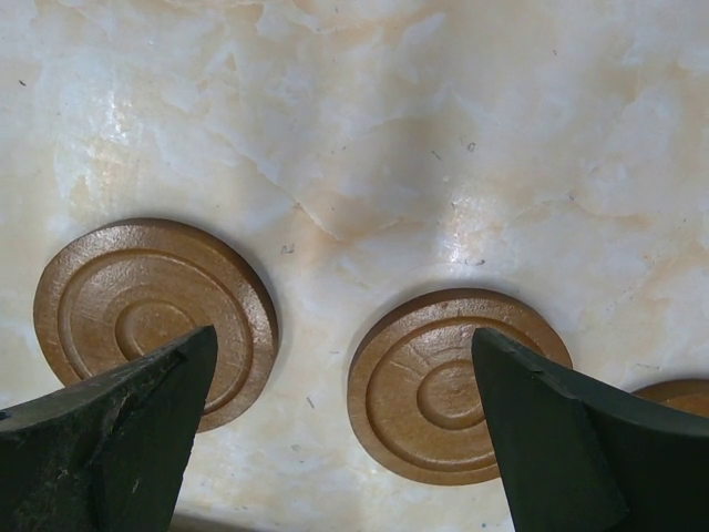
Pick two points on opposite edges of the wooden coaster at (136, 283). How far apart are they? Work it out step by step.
Physical size ≈ 10.8 cm
Edges: (42, 276), (275, 355)
Size in pixels = √((275 - 42)² + (355 - 276)²) = 246 px
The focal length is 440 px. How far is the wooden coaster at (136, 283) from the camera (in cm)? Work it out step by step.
Distance = focal length · physical size / size in pixels = 440 · 10.8 / 246 = 19.3 cm
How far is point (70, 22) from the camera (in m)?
0.16
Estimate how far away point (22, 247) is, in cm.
19.3
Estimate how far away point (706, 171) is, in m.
0.18
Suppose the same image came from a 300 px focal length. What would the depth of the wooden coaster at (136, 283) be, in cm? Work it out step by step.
Distance = focal length · physical size / size in pixels = 300 · 10.8 / 246 = 13.2 cm
